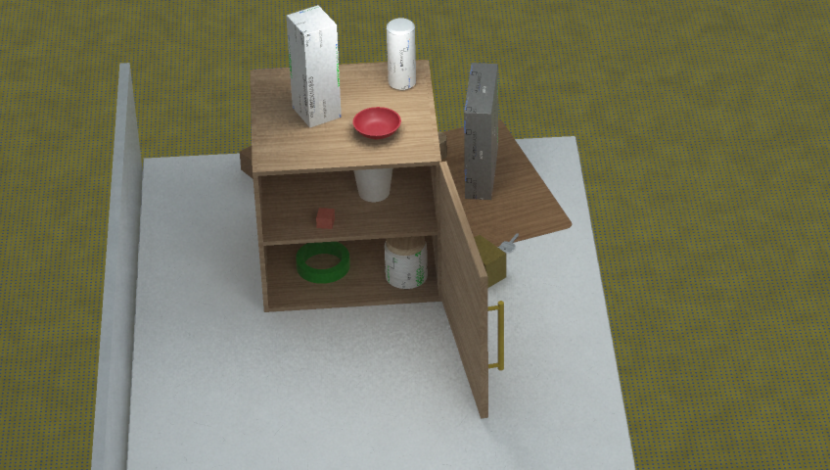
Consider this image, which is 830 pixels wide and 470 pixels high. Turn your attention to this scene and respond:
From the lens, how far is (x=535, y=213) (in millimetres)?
4730

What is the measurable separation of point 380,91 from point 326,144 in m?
0.189

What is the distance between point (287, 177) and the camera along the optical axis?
4.556m

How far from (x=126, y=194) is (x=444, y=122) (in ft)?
6.608

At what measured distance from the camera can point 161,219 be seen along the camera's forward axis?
4743 mm

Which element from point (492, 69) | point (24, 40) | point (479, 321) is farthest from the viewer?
point (24, 40)

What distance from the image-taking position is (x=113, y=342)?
4.139m

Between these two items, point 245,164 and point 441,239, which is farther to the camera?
point 245,164

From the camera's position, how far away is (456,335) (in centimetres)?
441.0

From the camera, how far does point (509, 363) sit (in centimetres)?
439.2

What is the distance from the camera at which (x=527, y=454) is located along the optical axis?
420.7cm

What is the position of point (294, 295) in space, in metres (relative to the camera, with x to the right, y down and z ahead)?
(-0.231, 0.115, 4.540)

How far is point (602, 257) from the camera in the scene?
5993 mm

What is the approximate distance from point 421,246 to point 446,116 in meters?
2.005

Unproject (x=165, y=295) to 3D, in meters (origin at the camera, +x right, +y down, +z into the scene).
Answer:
(-0.479, 0.116, 4.564)

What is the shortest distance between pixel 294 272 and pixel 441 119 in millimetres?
1928

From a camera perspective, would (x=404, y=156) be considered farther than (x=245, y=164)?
No
